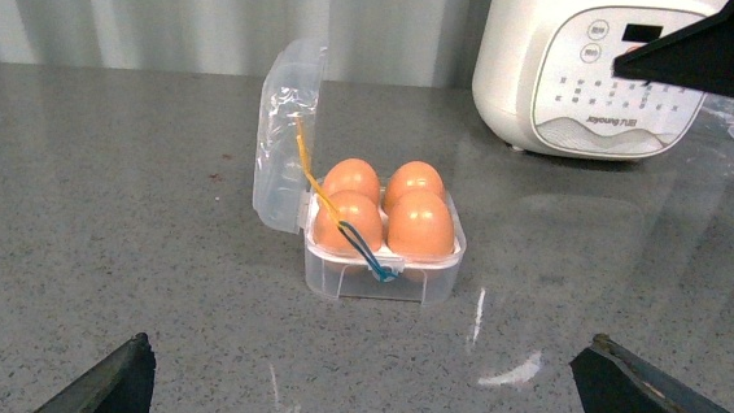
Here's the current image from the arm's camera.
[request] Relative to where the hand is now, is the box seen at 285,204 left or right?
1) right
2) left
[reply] 2
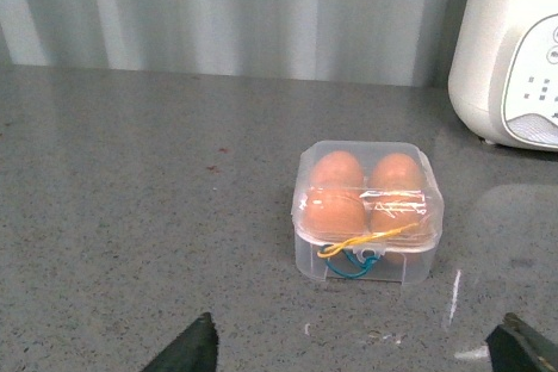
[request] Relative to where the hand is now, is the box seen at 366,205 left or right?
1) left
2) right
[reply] 2
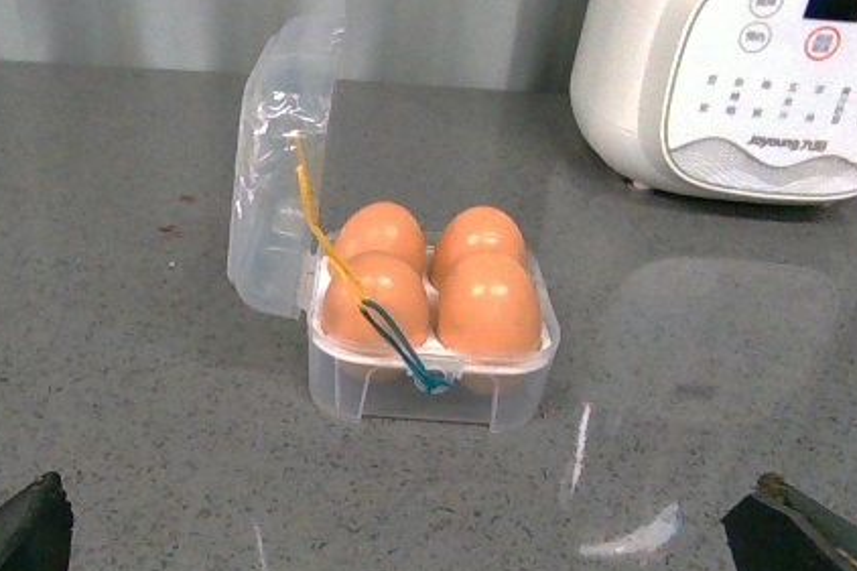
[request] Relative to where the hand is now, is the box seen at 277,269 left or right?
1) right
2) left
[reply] 2
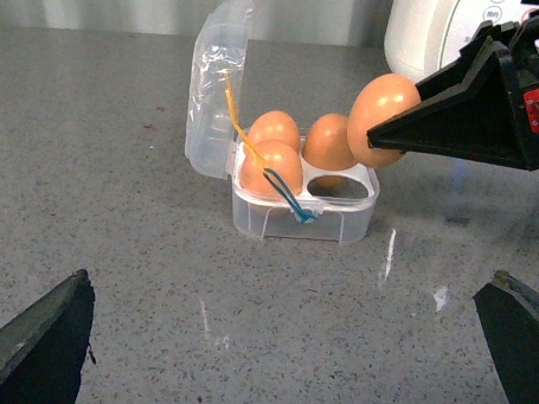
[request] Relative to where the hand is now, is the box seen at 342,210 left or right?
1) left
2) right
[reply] 2
